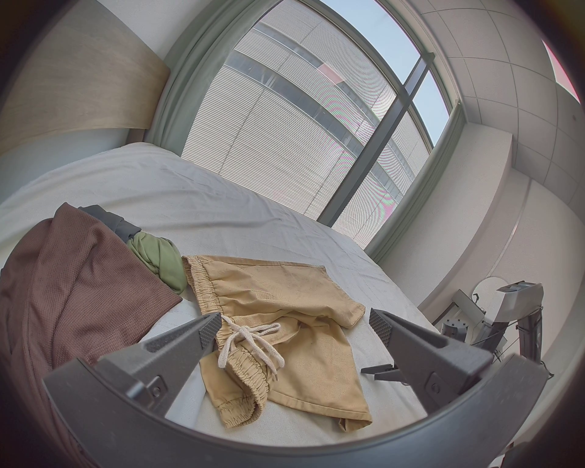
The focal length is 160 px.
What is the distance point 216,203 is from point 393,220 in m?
1.852

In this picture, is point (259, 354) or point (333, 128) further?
point (333, 128)

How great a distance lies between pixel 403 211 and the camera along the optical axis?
5.359ft

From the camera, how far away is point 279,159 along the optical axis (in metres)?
1.156

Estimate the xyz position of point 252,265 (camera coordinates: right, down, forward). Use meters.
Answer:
(-0.102, 0.081, 0.394)

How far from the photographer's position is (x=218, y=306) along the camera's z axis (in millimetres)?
204

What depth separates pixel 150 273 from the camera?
0.180 meters

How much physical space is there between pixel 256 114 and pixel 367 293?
50.36 inches

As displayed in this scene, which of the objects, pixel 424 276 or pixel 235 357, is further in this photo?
pixel 424 276

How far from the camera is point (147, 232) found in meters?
0.256

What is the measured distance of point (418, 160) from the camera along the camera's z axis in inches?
61.53

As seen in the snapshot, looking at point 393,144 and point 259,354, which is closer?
point 259,354

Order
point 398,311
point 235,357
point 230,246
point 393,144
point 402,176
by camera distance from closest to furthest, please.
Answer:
1. point 235,357
2. point 230,246
3. point 398,311
4. point 393,144
5. point 402,176

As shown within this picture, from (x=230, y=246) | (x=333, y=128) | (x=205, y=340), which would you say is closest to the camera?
(x=205, y=340)

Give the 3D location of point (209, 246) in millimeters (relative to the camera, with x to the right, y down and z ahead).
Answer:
(-200, 30, 358)

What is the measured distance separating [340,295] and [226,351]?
42.7cm

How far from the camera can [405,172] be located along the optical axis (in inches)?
61.61

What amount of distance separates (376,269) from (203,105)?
1.718m

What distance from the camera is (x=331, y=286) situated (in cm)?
51.1

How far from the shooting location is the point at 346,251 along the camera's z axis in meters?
1.057

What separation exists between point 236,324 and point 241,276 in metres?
0.113

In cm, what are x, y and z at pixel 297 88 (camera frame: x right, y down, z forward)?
(4.2, -107.7, 91.3)

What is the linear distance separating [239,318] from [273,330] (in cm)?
5.1
